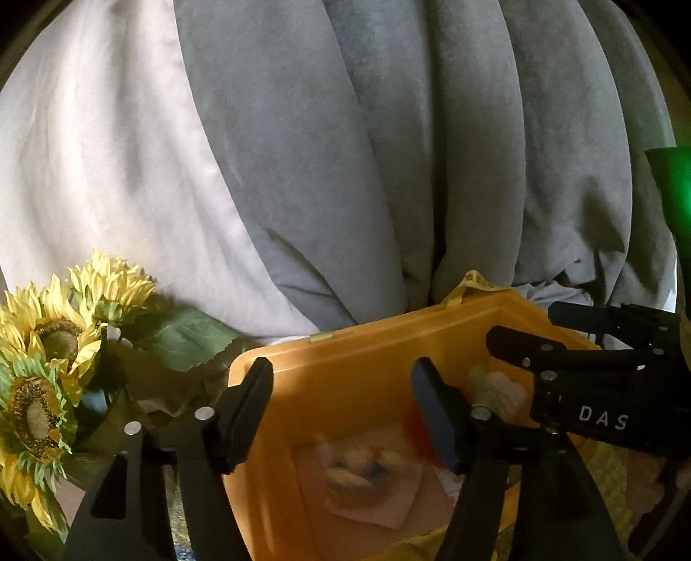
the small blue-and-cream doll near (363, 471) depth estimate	22 centimetres.
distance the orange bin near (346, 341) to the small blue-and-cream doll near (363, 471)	14 centimetres.
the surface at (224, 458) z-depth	6 centimetres.
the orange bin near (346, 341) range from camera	22 centimetres.
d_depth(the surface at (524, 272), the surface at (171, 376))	9 centimetres.
